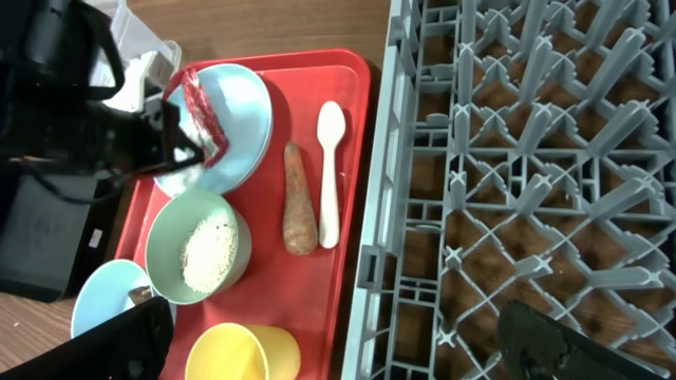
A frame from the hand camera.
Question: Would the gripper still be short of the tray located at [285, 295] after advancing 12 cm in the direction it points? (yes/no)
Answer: yes

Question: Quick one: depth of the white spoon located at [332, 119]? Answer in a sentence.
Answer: I'd say 37.9 cm.

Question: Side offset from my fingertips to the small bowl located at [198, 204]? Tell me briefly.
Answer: From here, 15.7 cm to the left.

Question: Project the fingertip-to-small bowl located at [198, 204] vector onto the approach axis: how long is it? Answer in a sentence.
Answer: It's 27.2 cm.

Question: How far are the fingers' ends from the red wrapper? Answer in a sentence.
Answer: The red wrapper is 35.2 cm away.

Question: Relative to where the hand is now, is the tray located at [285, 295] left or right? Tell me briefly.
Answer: Left, judging by the image.

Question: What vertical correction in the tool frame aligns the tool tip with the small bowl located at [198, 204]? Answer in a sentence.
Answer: Move 10.5 cm down.

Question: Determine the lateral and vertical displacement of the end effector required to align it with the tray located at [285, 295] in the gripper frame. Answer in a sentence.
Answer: Go 5.2 cm to the left and 17.5 cm down.

